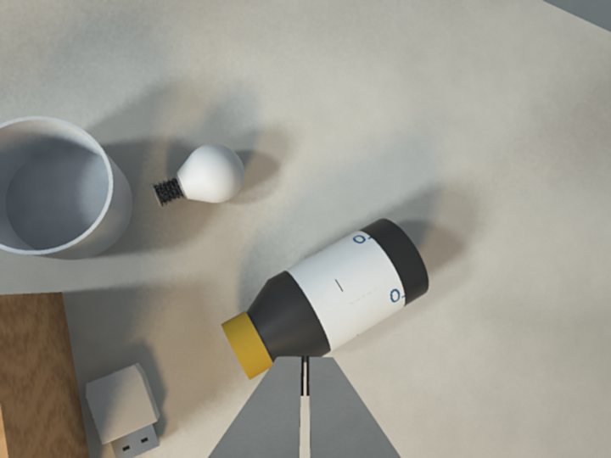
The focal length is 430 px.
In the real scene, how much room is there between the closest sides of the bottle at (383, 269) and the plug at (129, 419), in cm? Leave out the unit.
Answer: 4.5
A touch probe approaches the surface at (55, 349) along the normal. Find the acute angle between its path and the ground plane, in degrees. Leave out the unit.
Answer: 0
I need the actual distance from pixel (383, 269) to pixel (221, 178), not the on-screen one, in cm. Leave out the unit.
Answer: 9.0
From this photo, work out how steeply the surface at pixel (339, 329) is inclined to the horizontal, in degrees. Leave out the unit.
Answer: 33
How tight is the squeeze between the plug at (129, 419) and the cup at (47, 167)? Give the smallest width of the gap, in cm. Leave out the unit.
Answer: 5.9
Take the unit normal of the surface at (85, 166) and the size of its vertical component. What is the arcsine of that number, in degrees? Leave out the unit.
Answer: 90
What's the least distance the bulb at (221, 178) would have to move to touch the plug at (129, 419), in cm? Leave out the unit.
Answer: 7.9
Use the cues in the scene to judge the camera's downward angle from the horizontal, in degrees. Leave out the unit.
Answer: 77
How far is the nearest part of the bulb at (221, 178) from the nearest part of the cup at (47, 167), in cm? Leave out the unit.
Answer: 1.2
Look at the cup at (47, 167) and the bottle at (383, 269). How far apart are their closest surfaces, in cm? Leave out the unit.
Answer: 6.9
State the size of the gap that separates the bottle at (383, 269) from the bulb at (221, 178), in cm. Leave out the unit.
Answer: 4.7
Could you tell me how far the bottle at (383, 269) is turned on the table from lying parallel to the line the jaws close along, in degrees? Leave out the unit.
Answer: 29
